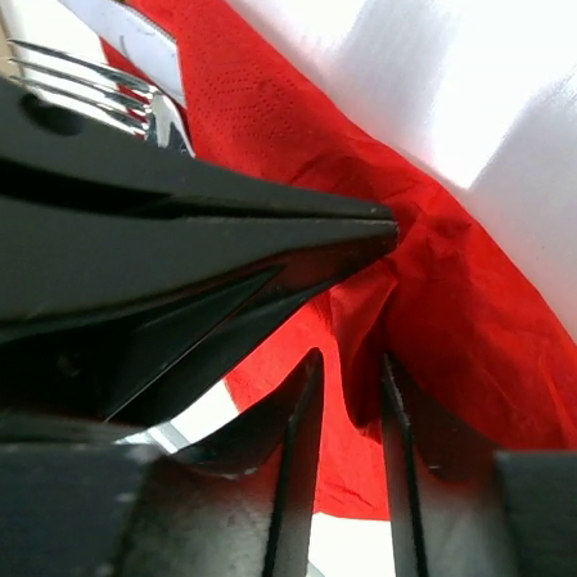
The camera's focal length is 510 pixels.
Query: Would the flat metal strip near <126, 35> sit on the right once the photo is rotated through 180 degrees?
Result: Yes
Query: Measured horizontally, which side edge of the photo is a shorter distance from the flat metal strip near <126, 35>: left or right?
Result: Left
